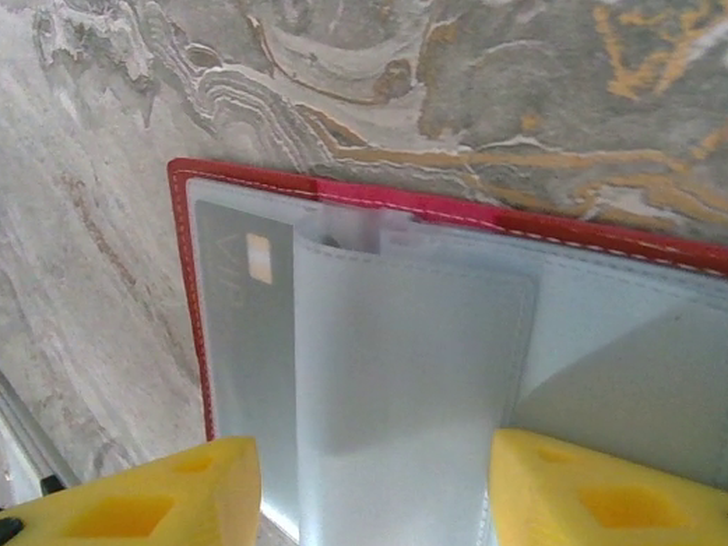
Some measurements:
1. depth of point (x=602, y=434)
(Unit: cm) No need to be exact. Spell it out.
eight centimetres
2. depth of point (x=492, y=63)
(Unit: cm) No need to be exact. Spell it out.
eight centimetres
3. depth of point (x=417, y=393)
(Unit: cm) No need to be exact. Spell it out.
ten centimetres
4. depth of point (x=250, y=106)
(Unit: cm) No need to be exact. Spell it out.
thirteen centimetres
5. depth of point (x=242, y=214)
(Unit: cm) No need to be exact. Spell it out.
fourteen centimetres
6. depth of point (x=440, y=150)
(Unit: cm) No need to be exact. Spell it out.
nine centimetres
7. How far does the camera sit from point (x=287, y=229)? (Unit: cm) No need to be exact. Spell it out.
twelve centimetres
